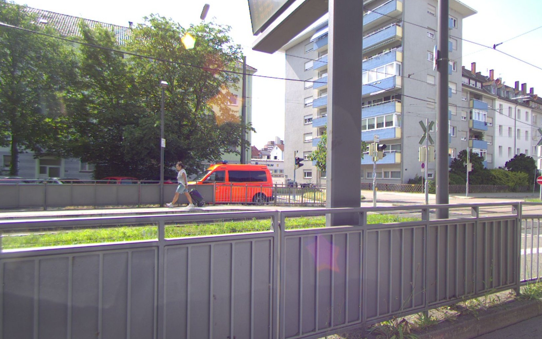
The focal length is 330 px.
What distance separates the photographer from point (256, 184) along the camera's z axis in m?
14.5

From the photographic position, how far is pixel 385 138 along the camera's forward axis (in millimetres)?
37508

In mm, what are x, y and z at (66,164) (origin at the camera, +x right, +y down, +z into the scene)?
(-20225, -459, 33379)

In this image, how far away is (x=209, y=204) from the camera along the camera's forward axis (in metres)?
12.3

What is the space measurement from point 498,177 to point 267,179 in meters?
37.3

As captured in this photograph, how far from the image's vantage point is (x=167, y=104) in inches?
923

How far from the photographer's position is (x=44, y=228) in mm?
8800

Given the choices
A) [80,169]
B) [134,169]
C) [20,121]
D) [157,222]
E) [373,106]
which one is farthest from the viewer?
[373,106]

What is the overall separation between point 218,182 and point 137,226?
6713 mm

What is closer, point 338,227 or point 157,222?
point 338,227

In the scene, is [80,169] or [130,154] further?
[80,169]

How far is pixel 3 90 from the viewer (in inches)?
823

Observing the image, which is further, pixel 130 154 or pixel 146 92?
pixel 146 92

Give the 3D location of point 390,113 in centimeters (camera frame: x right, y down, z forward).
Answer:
(1328, -596, 3557)

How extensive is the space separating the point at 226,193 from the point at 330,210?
5.20 meters

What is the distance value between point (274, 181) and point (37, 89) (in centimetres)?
1567

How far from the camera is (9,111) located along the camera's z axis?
21462 millimetres

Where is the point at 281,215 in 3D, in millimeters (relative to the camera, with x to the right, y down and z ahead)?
(384, 1618, 11854)

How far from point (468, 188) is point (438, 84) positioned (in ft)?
125

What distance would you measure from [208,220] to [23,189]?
6096mm

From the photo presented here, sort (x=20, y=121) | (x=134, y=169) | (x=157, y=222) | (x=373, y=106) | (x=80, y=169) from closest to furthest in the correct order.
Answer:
1. (x=157, y=222)
2. (x=20, y=121)
3. (x=134, y=169)
4. (x=80, y=169)
5. (x=373, y=106)

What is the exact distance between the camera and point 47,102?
1935 cm

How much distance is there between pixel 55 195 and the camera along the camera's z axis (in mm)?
11335
